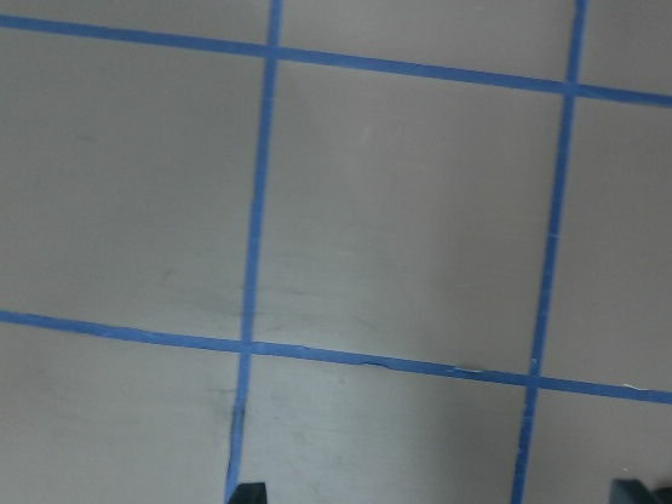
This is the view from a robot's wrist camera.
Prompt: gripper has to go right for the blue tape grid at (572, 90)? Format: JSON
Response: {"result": true}

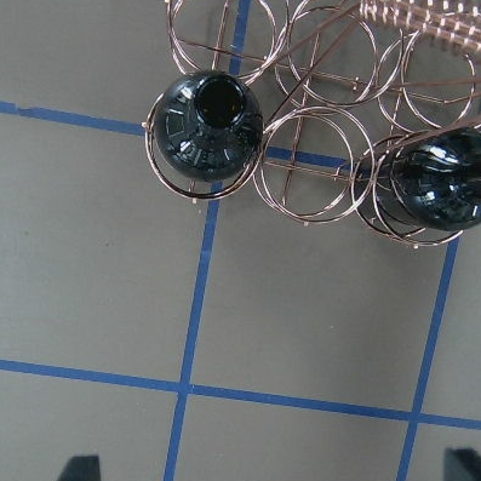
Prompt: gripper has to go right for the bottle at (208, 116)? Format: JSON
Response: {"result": false}

